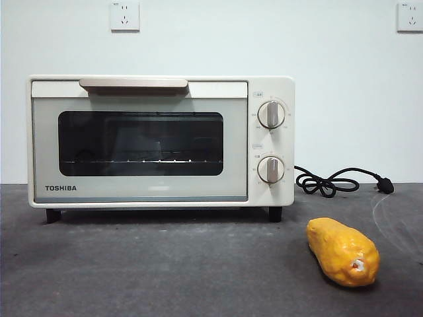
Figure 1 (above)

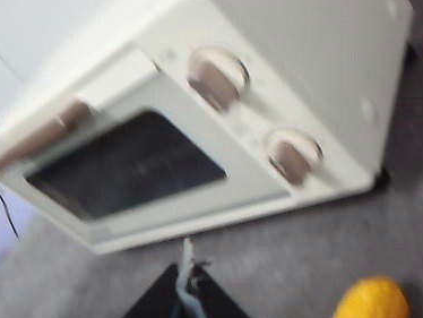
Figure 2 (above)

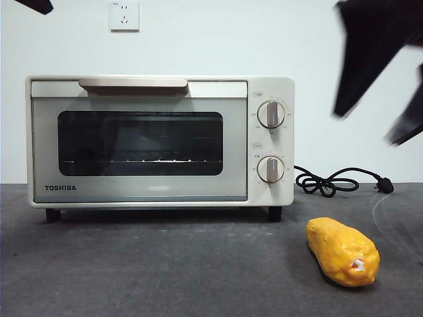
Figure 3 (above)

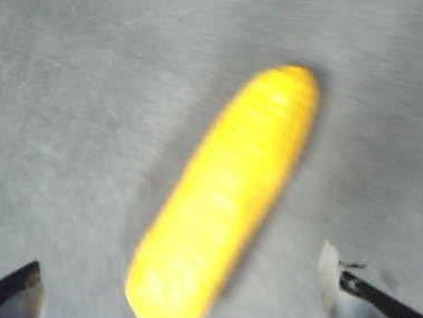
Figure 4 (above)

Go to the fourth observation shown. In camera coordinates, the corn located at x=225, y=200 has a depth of 0.224 m.
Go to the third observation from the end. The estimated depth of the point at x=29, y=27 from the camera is 0.989 m.
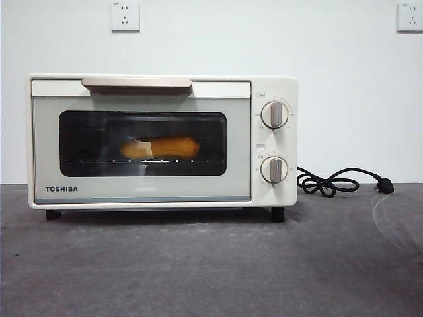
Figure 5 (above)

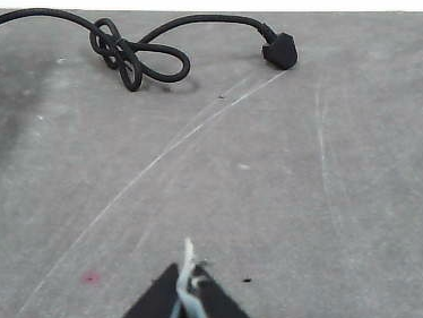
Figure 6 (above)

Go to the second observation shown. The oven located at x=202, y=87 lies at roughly 0.298 m from the camera.
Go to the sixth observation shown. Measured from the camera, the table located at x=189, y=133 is 0.425 m away.
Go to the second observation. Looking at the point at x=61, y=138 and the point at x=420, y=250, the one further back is the point at x=61, y=138.
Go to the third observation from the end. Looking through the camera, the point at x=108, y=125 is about 0.270 m away.
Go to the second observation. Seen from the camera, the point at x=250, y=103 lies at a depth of 0.315 m.
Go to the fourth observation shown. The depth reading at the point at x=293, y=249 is 0.246 m.
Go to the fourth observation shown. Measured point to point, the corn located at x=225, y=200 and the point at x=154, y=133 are 0.063 m apart.
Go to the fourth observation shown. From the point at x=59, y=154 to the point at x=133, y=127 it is 0.045 m.
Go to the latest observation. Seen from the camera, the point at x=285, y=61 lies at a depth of 0.542 m.
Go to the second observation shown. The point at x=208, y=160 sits 0.379 m from the camera.
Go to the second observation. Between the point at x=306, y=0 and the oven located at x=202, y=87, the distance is 0.095 m.
